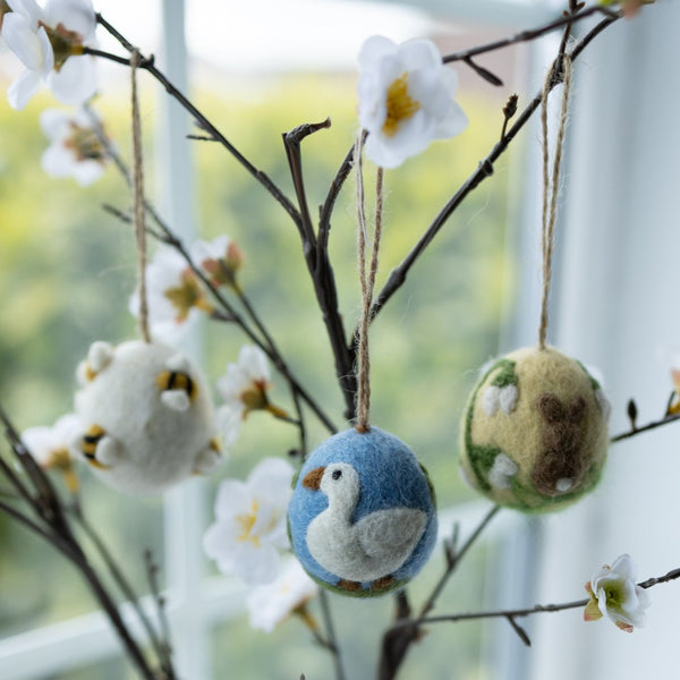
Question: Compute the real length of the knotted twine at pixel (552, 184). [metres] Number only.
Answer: 0.104

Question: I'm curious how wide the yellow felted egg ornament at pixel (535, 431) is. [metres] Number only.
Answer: 0.052

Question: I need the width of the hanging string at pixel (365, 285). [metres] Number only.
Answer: 0.005

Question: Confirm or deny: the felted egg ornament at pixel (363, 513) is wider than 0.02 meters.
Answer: yes

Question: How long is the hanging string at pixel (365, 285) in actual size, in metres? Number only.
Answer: 0.101

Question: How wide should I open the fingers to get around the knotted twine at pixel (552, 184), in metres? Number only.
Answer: 0.006

